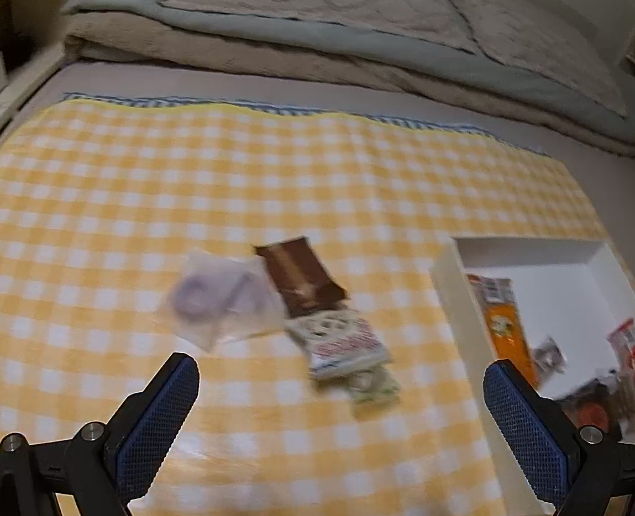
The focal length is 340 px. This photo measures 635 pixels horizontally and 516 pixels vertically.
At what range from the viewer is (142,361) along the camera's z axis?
244 mm

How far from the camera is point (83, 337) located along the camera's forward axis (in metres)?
0.234

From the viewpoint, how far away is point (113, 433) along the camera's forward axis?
0.069 m

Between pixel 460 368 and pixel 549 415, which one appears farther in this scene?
pixel 460 368

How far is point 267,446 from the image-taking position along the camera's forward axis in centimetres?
23.2

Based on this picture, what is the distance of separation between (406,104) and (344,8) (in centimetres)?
24.6

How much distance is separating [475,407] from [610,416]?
178 mm

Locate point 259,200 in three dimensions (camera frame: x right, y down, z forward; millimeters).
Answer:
(-63, -61, 373)

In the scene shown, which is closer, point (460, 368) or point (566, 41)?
point (460, 368)

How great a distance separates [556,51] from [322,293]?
96.5cm

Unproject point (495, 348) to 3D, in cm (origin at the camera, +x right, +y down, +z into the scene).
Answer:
(16.0, 8.2, 28.1)

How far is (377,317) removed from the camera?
0.318m

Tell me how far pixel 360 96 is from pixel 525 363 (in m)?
0.531

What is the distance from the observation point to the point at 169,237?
0.318 meters

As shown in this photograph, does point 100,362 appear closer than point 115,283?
Yes

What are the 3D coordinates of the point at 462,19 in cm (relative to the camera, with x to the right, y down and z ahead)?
(35.6, -60.4, 67.7)

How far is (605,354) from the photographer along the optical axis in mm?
332

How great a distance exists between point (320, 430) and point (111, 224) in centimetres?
27.0

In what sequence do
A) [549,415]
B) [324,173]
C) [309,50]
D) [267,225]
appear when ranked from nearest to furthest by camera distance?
[549,415], [267,225], [324,173], [309,50]

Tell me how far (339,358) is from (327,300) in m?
0.058

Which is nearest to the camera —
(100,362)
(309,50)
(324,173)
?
(100,362)

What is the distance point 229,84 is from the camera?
0.545m

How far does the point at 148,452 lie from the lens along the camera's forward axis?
0.076 m
